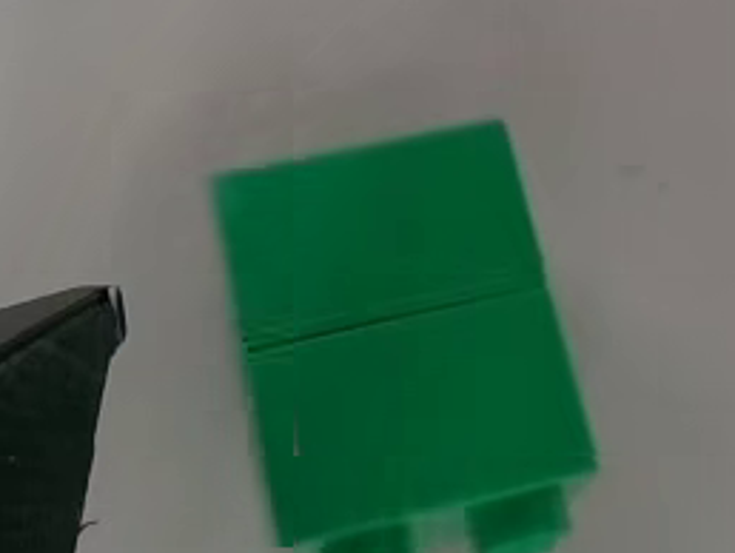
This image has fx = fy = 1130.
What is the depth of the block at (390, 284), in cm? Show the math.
Physical size ≈ 3.9 cm
Endpoints: (362, 147), (439, 512)
Apparent size = √((439 − 362)² + (512 − 147)²) = 373 px
Depth = focal length × physical size / apparent size = 1130 × 3.9 / 373 = 11.8 cm
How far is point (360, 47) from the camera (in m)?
0.155
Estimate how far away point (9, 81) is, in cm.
15.2
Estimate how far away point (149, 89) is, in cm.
15.2
